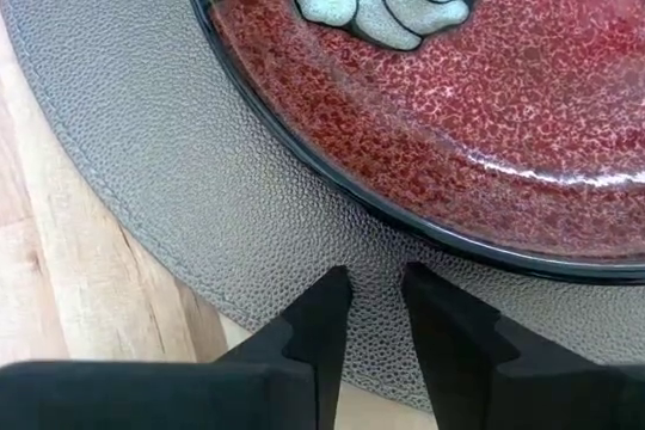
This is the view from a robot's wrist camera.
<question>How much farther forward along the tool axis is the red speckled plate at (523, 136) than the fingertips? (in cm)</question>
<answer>1.0 cm</answer>
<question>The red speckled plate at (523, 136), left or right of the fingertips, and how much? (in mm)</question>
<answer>38 mm right</answer>
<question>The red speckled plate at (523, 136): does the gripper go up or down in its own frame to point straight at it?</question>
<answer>up</answer>
